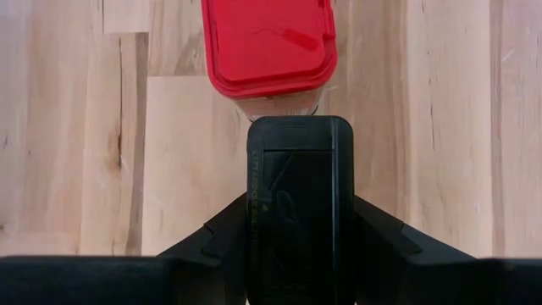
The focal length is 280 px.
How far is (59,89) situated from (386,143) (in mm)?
226

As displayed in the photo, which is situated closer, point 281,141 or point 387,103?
point 281,141

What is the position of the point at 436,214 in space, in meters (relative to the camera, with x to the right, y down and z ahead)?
(0.101, 0.037, 0.168)

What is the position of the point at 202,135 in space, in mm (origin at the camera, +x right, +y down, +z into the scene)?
(-47, -13, 182)

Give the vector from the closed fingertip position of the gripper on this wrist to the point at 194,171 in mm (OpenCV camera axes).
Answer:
(-62, -8, 72)

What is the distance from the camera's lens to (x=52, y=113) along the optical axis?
19.1 cm

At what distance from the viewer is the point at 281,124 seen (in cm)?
8.0

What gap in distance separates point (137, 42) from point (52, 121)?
0.08 meters

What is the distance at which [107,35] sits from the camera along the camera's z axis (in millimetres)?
190

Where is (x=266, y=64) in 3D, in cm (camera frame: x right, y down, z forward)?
(-0.2, -3.2, 9.7)

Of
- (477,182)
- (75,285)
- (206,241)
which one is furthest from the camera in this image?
(477,182)

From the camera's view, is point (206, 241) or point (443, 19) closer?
point (206, 241)

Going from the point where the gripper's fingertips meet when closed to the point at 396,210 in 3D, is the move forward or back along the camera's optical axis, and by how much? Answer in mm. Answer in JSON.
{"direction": "forward", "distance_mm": 61}

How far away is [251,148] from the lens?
81mm

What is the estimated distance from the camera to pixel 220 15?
0.10 metres

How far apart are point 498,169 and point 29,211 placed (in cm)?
31.1

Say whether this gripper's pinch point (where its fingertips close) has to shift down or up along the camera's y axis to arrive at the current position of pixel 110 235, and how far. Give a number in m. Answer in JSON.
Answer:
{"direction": "down", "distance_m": 0.036}

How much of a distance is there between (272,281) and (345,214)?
2.8 centimetres

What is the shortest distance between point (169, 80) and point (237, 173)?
78 millimetres

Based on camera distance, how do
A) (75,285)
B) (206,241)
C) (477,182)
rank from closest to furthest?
(75,285)
(206,241)
(477,182)

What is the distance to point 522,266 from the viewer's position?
3.5cm

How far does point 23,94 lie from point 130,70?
0.267 feet

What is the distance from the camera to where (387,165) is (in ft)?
0.56

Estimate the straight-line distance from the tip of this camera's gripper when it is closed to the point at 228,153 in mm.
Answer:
83

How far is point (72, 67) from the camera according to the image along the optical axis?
191 millimetres

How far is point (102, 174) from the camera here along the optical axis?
0.611 feet

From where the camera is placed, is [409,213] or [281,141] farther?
[409,213]
